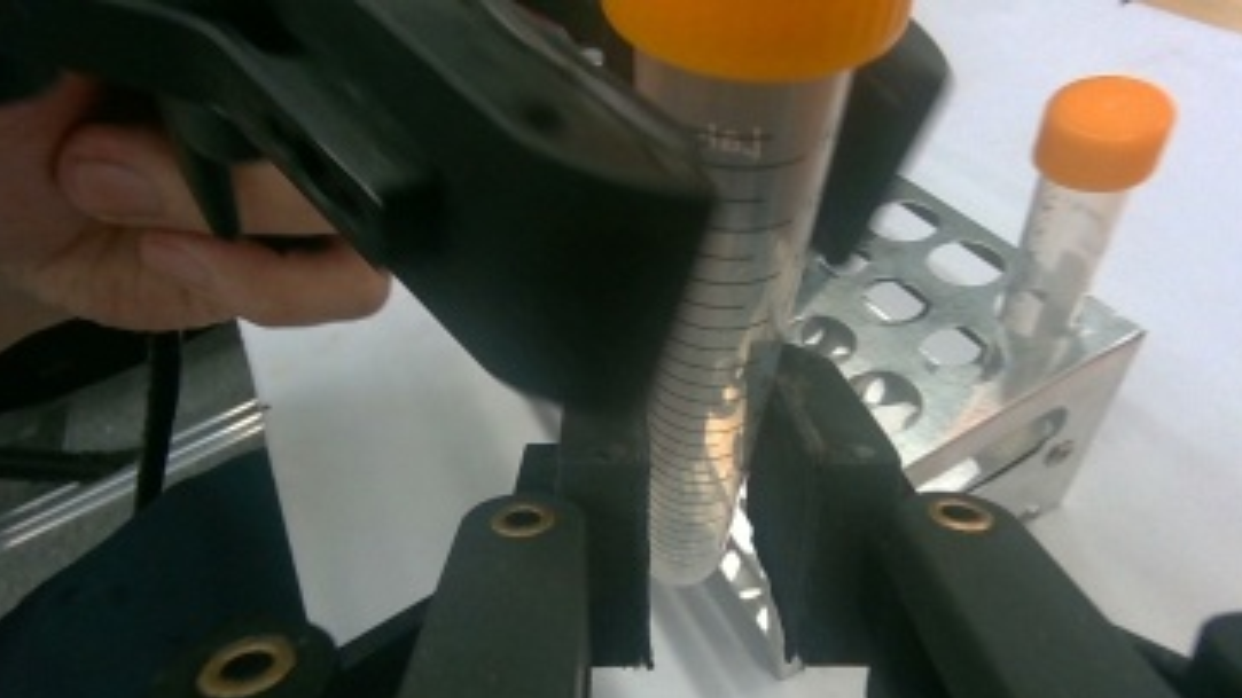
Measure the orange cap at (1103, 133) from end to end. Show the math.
Real span ≈ 2.2 cm
Edges: (1084, 191), (1122, 77)
Span in the image = √((1122 − 1084)² + (191 − 77)²) = 120 px
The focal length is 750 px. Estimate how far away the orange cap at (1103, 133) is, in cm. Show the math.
Distance from the camera = focal length × real span ÷ span in the image = 750 × 2.2 ÷ 120 = 13.8 cm
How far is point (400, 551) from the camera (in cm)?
25.2
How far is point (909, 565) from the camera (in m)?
0.07
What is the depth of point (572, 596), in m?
0.06
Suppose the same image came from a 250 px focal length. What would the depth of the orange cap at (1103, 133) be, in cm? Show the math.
Distance from the camera = focal length × real span ÷ span in the image = 250 × 2.2 ÷ 120 = 4.6 cm
